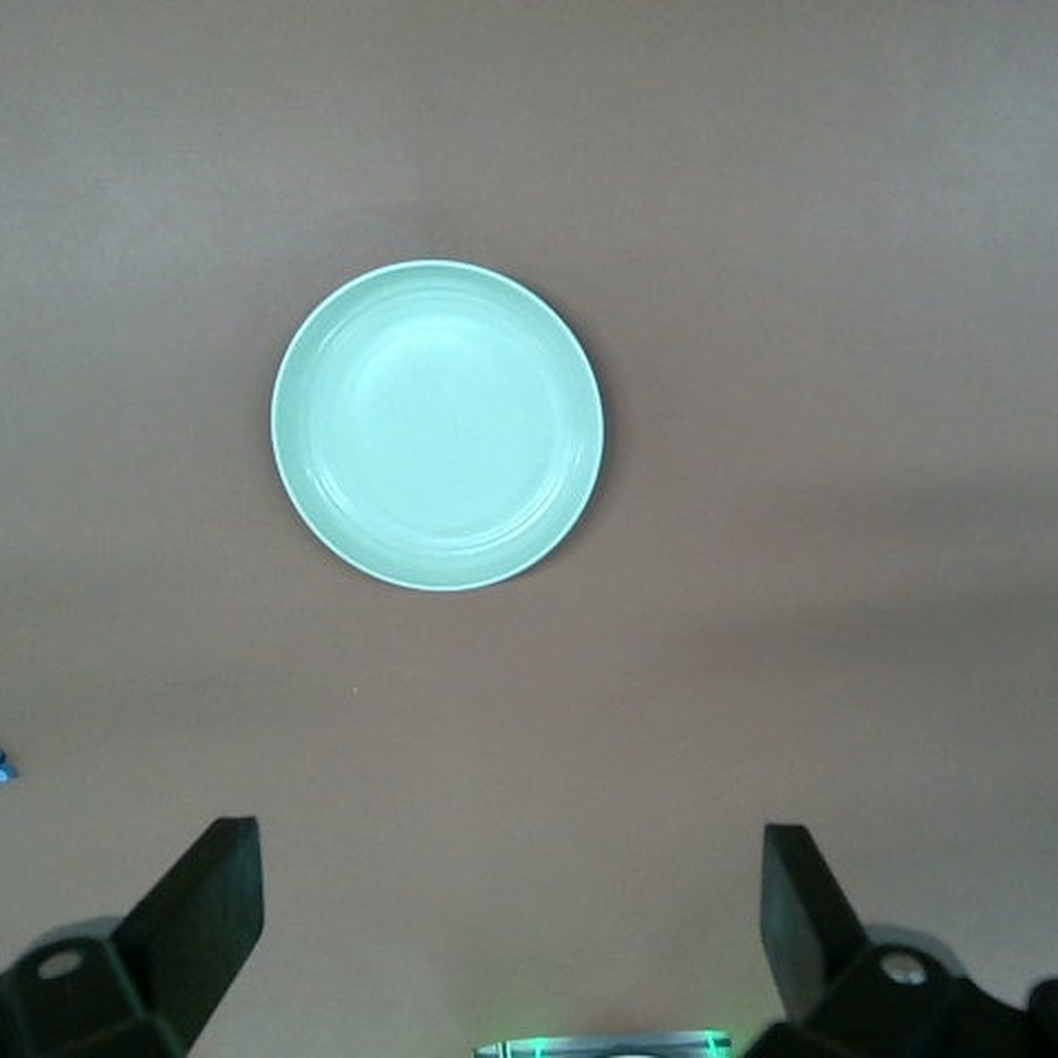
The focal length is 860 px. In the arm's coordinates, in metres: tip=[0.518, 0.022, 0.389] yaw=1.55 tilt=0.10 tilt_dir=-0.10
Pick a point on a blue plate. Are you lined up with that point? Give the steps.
Blue plate: at (435, 397)
Going straight down, the gripper lands at: (557, 497)
Gap right in the image ≈ -0.074 m
Gap up in the image ≈ 0.061 m
Image right, in the arm's axes = (cos(yaw), sin(yaw)) = (cos(1.55), sin(1.55)) = (0.021, 1.000)
Image up, in the arm's axes = (-sin(yaw), cos(yaw)) = (-1.000, 0.021)
Move = gap right * image right + gap up * image up = -0.074 * (0.021, 1.000) + 0.061 * (-1.000, 0.021) = (-0.063, -0.073) m
Target = tip + move = (0.518, 0.022) + (-0.063, -0.073) = (0.455, -0.051) m
Length of the move = sqrt((-0.063)^2 + (-0.073)^2) = 0.096 m
Lined up (within 0.02 m)? 0.096 >= 0.02, so no
